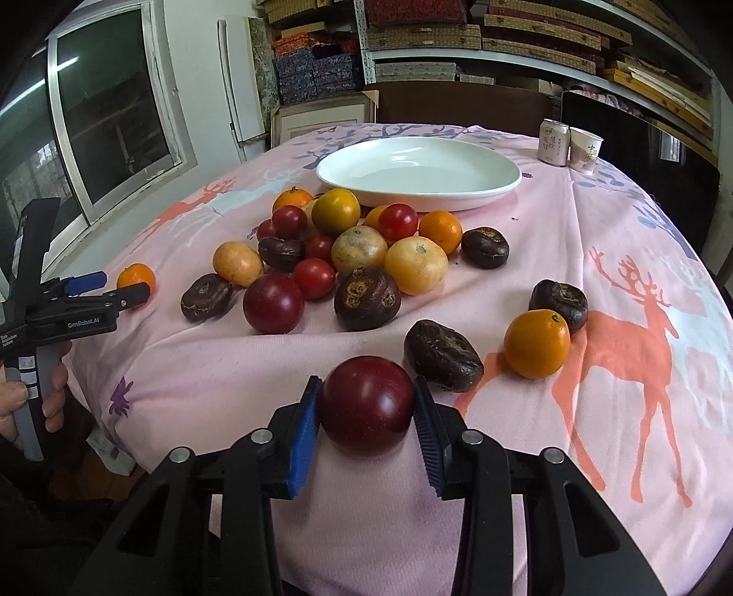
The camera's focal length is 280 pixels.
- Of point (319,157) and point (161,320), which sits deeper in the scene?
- Point (319,157).
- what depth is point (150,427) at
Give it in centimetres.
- 11.9 centimetres.
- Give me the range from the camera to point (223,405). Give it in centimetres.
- 13.2 centimetres.
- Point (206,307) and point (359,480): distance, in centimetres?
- 16.1 centimetres.
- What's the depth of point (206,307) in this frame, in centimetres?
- 18.7 centimetres.
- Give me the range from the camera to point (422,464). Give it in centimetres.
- 10.8 centimetres.
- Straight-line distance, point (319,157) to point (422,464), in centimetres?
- 52.7 centimetres.
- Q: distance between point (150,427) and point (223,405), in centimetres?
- 5.5 centimetres.
